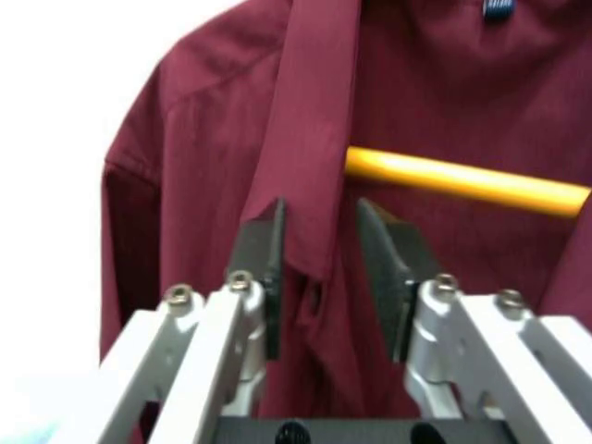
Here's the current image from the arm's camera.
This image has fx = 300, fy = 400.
Question: depth check: pixel <403, 71> vs pixel <71, 309>, which is farther
Answer: Pixel <71, 309>

Question: I'd like the distance from the camera to pixel <28, 237>. (Unit: meters)
Answer: 0.464 m

Question: Distance between pixel <53, 90> and pixel <403, 71> please
(Unit: meters)
Answer: 0.527 m

Question: Where along the depth axis is pixel <53, 90>, counting from the camera in meters?
Answer: 0.461 m

